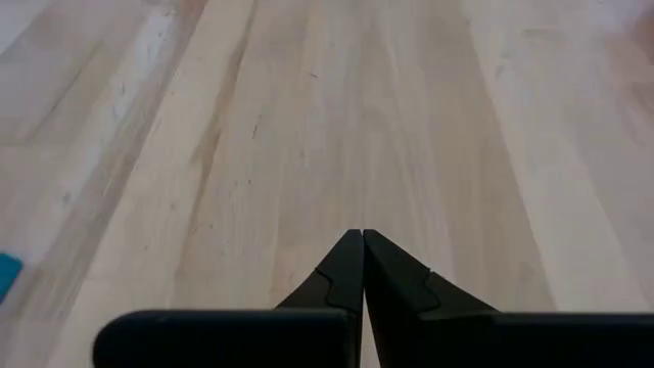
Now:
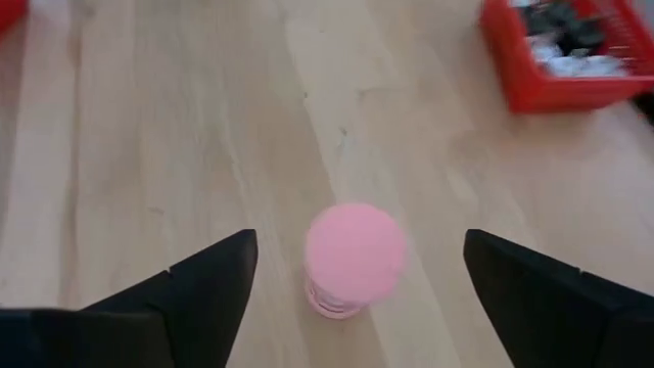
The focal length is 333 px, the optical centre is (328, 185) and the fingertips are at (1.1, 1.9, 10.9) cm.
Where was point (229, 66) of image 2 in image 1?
out of view
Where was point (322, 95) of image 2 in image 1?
[485, 25]
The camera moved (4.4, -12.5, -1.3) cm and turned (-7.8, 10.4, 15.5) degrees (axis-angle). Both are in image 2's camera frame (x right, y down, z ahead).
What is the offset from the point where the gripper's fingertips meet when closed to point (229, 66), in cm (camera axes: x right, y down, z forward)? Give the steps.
Match in image 1: out of view, so can't triangulate
Depth ≈ 30.6 cm
Right of the camera = (x - centre x) * depth / focal length = (229 - 328) * 30.6 / 333 = -9.1 cm
Down from the camera = (y - centre y) * depth / focal length = (66 - 185) * 30.6 / 333 = -10.9 cm
From the fingertips = (right, down, depth) - fingertips = (-9.1, -10.9, 30.6) - (1.1, 1.9, 10.9) = (-10.2, -12.8, 19.7) cm
Between the fingers? no
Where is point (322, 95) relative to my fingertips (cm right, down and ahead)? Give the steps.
Match in image 1: (485, 25)
Lens distortion: small
Without the rotation = (485, 25) rotated by (7.8, -10.4, -15.5) degrees = (372, -54)
Parallax in y = -54 - 95 = -149 px
Pixels from centre = -54 - 185 = -239 px
Depth = (focal length * move down - pixels from centre * move ahead) / parallax = (333 * (-12.5) - (-239) * (-1.3)) / (-149) = (-4162.5 - 310.7) / (-149) = -4473.2 / (-149) = 30.0 cm
Right of the camera = (x - centre x) * depth / focal length = (322 - 328) * 30.0 / 333 = -0.5 cm
Down from the camera = (y - centre y) * depth / focal length = (95 - 185) * 30.0 / 333 = -8.1 cm
From the fingertips = (right, down, depth) - fingertips = (-0.5, -8.1, 30.0) - (1.1, 1.9, 10.9) = (-1.6, -10.0, 19.1) cm
Between the fingers? no
